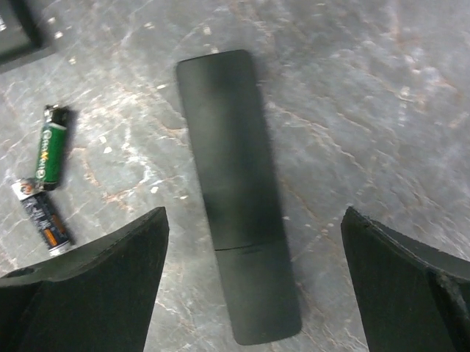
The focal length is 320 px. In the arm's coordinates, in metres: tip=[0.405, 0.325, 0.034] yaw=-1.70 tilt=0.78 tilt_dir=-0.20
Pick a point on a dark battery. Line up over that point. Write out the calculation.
Dark battery: at (34, 199)
Where the gripper would land: (253, 208)
Error right in the image ~ -0.109 m
Error up in the image ~ 0.004 m
Image right, in the arm's axes = (cos(yaw), sin(yaw)) = (cos(-1.70), sin(-1.70)) = (-0.129, -0.992)
Image up, in the arm's axes = (-sin(yaw), cos(yaw)) = (0.992, -0.129)
Move = error right * image right + error up * image up = -0.109 * (-0.129, -0.992) + 0.004 * (0.992, -0.129) = (0.018, 0.108) m
New position = tip + move = (0.405, 0.325) + (0.018, 0.108) = (0.423, 0.433) m
Distance to move = sqrt(0.018**2 + 0.108**2) = 0.109 m
Lined up to begin with (within 0.02 m)? 0.109 >= 0.02, so no
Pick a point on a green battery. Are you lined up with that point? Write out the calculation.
Green battery: at (55, 114)
Where the gripper would land: (253, 208)
Error right in the image ~ -0.096 m
Error up in the image ~ 0.046 m
Image right, in the arm's axes = (cos(yaw), sin(yaw)) = (cos(-1.70), sin(-1.70)) = (-0.129, -0.992)
Image up, in the arm's axes = (-sin(yaw), cos(yaw)) = (0.992, -0.129)
Move = error right * image right + error up * image up = -0.096 * (-0.129, -0.992) + 0.046 * (0.992, -0.129) = (0.058, 0.089) m
New position = tip + move = (0.405, 0.325) + (0.058, 0.089) = (0.463, 0.414) m
Distance to move = sqrt(0.058**2 + 0.089**2) = 0.106 m
Lined up (within 0.02 m)? 0.106 >= 0.02, so no
